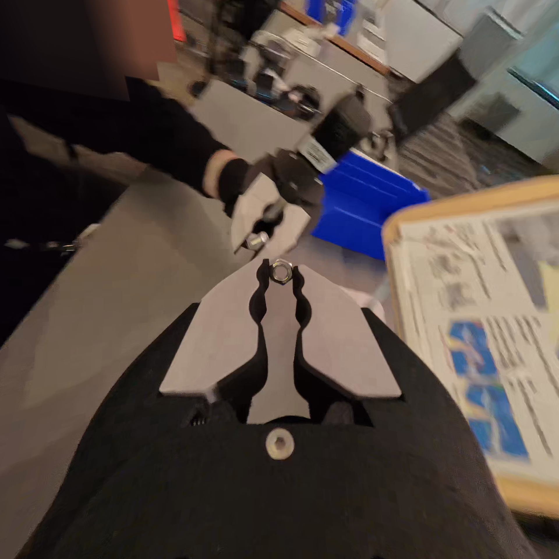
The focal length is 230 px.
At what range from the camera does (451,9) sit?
3.44 metres

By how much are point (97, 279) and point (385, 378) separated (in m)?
0.39

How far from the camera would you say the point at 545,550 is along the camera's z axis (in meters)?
1.01

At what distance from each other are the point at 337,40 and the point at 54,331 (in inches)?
79.31

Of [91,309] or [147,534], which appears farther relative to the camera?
[91,309]

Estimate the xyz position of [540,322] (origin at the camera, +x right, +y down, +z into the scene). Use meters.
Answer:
(0.259, 0.042, 0.232)

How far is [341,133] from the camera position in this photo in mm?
219

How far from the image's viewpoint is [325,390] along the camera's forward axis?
0.07 m

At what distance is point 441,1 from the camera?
133.27 inches

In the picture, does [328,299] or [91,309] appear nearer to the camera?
[328,299]

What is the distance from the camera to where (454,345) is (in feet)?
0.83

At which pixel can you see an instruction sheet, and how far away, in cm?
(483, 317), 25.4 cm

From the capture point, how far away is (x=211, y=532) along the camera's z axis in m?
0.04

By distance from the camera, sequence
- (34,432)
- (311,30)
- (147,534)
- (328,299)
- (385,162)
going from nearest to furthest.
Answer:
(147,534)
(328,299)
(34,432)
(385,162)
(311,30)

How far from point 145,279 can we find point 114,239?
0.08 metres

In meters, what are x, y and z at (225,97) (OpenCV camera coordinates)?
(-0.147, -0.495, 0.640)

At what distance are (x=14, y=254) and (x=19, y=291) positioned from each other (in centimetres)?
4.8

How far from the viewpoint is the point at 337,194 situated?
0.63m

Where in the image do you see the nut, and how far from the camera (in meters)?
[281,272], 0.134 meters
